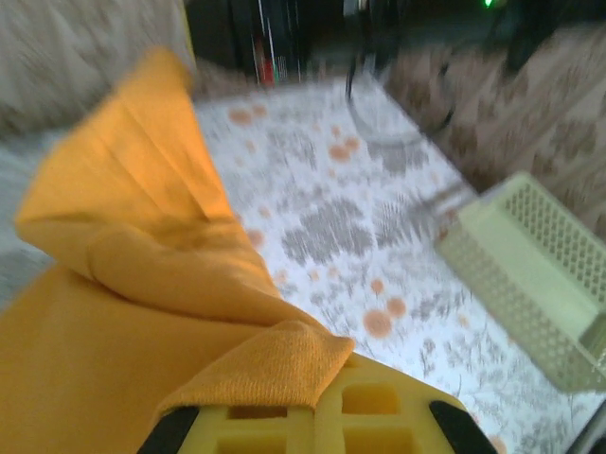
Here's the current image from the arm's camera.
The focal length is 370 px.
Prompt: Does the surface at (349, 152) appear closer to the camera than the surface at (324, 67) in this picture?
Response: No

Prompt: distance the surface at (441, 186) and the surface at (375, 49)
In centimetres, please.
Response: Somewhere around 54.2 cm.

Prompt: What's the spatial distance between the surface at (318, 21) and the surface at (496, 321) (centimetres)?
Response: About 51.7 cm, straight-line.

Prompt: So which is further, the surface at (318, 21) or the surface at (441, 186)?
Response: The surface at (441, 186) is deeper.

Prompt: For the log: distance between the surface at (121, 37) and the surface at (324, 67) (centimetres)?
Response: Straight line: 41.5 cm.

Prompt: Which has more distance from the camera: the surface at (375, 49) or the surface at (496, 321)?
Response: I think the surface at (496, 321).

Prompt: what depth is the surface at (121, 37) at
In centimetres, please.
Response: I'd say 48.4 cm.

